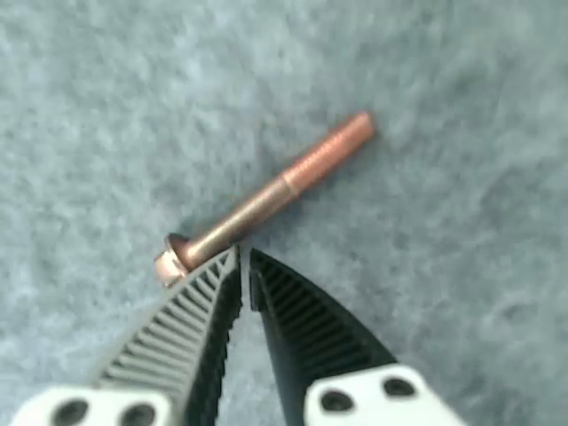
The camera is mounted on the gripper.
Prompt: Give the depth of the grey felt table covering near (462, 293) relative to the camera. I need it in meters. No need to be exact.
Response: 0.13 meters

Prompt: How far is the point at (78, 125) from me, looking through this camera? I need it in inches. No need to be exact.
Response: 5 inches

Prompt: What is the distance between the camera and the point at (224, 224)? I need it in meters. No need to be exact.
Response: 0.12 meters

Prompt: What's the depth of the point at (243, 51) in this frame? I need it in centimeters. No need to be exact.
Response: 12 centimeters

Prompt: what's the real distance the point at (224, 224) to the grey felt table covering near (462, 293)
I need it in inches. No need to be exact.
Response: 3 inches

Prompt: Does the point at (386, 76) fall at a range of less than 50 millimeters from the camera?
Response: no

